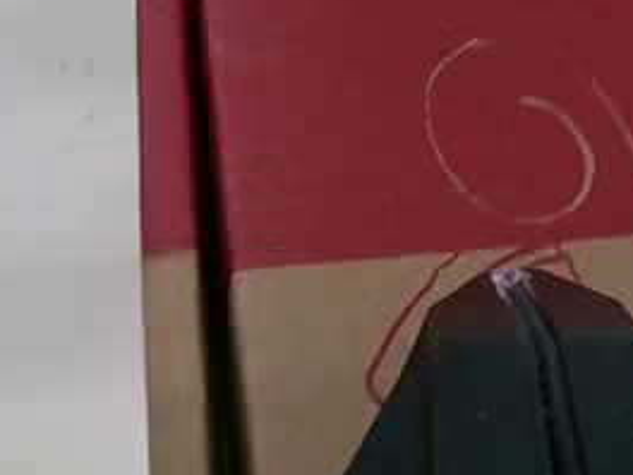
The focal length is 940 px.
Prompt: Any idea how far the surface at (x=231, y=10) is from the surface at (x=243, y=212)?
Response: 3.0 centimeters.

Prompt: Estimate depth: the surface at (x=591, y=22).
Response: 12.8 centimeters.

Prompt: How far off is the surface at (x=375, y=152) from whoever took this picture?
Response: 11.4 centimeters.

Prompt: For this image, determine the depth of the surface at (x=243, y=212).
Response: 10.8 centimeters.

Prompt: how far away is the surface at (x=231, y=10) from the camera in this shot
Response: 12.2 centimeters.

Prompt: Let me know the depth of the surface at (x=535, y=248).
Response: 10.9 centimeters.

